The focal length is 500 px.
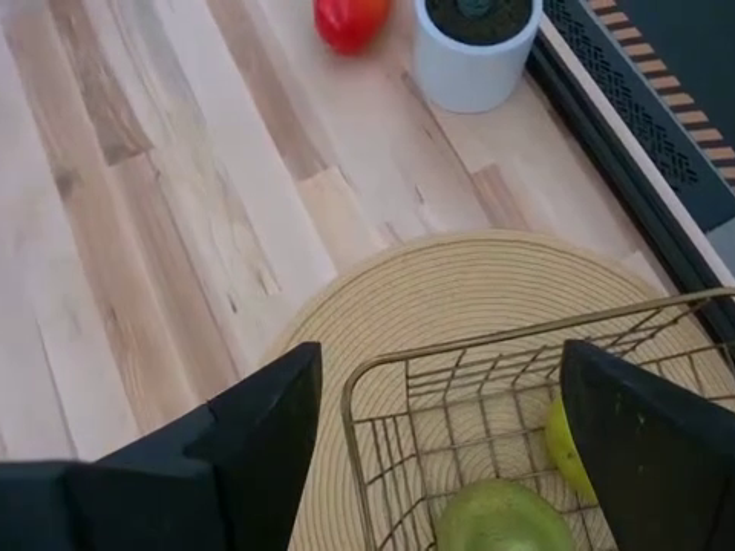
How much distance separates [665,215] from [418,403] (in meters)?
0.240

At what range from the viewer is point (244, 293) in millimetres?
387

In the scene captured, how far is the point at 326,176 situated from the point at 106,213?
0.588 feet

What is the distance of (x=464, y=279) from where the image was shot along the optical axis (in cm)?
38.0

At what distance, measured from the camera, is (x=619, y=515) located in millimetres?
80

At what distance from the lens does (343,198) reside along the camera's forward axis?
1.329ft

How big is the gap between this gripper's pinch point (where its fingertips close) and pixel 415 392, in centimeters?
25.9

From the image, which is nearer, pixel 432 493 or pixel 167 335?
pixel 432 493

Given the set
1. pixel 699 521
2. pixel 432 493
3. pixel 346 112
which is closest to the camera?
pixel 699 521

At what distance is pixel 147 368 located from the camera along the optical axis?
1.228 feet

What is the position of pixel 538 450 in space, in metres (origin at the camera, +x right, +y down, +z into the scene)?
(0.120, 0.123, 0.341)

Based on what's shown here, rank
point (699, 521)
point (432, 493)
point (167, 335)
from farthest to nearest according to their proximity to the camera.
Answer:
1. point (167, 335)
2. point (432, 493)
3. point (699, 521)

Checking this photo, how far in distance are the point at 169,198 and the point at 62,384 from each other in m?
0.160

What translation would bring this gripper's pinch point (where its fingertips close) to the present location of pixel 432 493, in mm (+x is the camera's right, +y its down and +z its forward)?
(28, 130, 229)

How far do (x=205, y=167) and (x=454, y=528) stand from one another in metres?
0.327

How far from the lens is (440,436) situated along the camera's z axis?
1.141 feet

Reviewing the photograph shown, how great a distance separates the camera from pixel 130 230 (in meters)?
0.406

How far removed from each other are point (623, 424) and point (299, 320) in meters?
0.314

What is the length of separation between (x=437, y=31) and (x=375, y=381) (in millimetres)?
258

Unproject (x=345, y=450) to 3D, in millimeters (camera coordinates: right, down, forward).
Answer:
(-15, 123, 349)

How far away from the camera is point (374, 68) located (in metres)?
0.439

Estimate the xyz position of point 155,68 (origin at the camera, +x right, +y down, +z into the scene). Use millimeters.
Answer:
(-187, -183, 451)

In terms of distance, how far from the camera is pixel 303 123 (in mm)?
427

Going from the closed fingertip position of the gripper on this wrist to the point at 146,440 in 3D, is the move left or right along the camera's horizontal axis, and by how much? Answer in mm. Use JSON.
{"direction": "left", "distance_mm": 46}

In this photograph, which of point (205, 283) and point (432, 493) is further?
point (205, 283)

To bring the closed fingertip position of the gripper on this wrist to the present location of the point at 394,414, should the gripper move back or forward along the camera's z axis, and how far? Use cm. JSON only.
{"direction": "forward", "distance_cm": 24.7}
